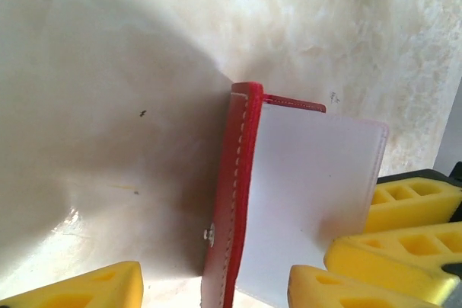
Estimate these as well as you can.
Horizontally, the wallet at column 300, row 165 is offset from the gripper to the right.
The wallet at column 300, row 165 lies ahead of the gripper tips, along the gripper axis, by 4.9 cm.
